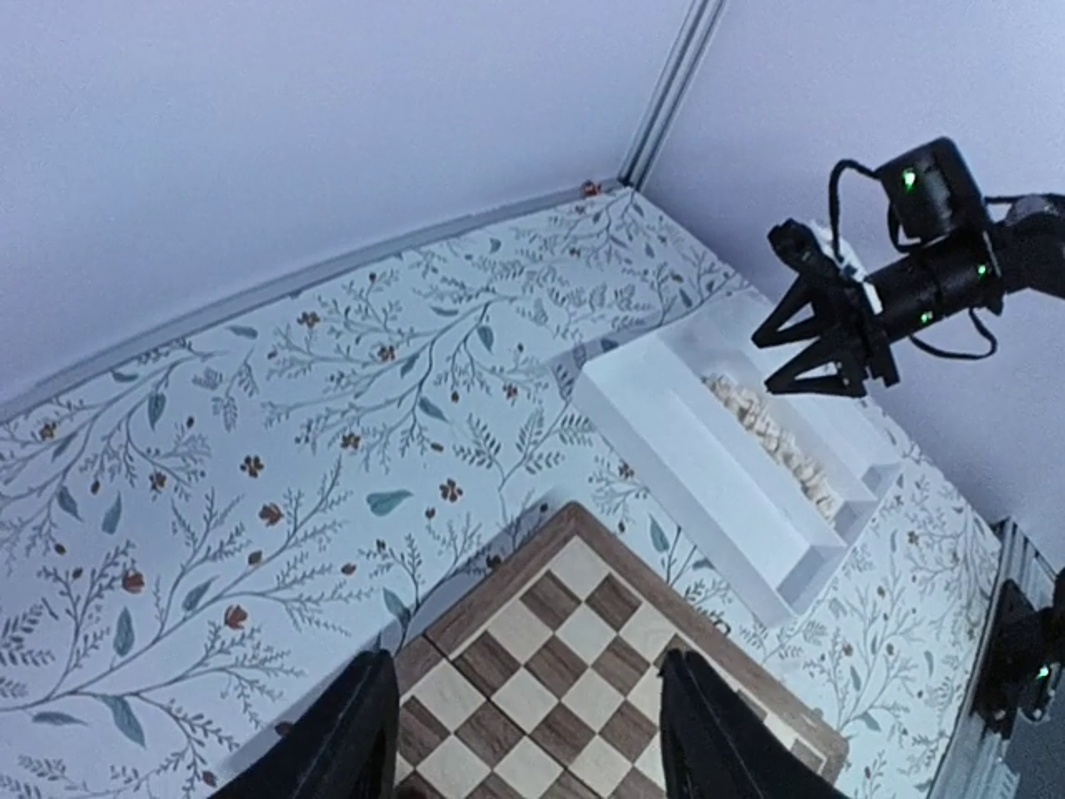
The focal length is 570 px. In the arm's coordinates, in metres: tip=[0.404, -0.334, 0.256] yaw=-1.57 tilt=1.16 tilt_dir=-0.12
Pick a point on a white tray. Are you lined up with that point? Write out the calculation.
White tray: pixel (738, 503)
Going straight down, the gripper lands at: (413, 747)
Offset right in the picture ~ 0.254 m
Offset up in the picture ~ 0.199 m
Picture right, in the arm's axes = (cos(yaw), sin(yaw)) = (cos(-1.57), sin(-1.57)) = (0.001, -1.000)
Picture up, in the arm's axes = (-sin(yaw), cos(yaw)) = (1.000, 0.001)
Move = offset right * picture right + offset up * picture up = 0.254 * (0.001, -1.000) + 0.199 * (1.000, 0.001) = (0.199, -0.254) m
Target = tip + move = (0.404, -0.334) + (0.199, -0.254) = (0.603, -0.588) m
Distance to move = sqrt(0.199**2 + (-0.254)**2) = 0.323 m
Lined up (within 0.02 m)? 0.323 >= 0.02, so no
